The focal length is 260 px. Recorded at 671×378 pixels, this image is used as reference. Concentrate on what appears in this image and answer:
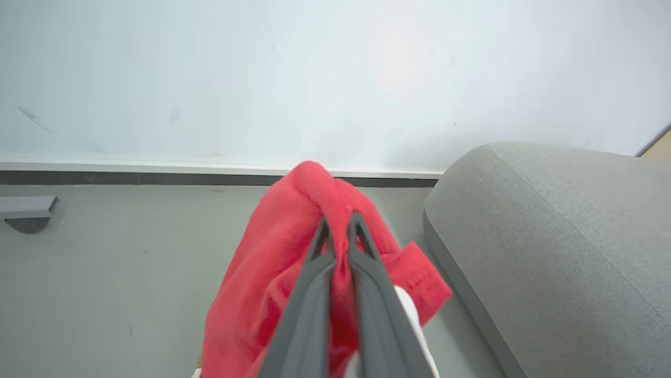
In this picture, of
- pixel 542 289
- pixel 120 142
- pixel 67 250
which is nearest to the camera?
pixel 542 289

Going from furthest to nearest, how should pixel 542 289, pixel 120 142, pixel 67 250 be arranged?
pixel 120 142 → pixel 67 250 → pixel 542 289

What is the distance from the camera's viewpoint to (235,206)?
2.183 feet

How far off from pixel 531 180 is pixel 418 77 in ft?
1.178

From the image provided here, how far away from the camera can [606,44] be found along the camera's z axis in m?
0.699

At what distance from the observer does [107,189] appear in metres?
0.600

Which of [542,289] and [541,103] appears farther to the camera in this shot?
[541,103]

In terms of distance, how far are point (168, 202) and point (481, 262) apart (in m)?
0.724

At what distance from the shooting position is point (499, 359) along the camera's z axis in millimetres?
506

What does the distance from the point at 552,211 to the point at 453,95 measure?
0.422m

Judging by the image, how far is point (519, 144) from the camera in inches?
21.48

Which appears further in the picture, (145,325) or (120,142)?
(120,142)

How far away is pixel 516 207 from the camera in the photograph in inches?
17.87

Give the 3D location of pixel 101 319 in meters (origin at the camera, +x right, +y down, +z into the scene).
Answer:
(-0.400, 0.203, 0.415)

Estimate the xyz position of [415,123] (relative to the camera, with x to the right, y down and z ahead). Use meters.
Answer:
(0.231, -0.224, 0.735)

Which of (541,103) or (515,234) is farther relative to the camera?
(541,103)

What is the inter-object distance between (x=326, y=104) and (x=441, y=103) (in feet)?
1.088

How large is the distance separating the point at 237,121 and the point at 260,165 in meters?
0.139

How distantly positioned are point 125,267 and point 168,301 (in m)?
0.119

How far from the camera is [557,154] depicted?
0.512 meters

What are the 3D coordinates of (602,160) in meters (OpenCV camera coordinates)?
(0.567, -0.086, 0.518)

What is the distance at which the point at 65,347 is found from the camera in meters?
0.373

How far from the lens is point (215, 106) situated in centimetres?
55.8
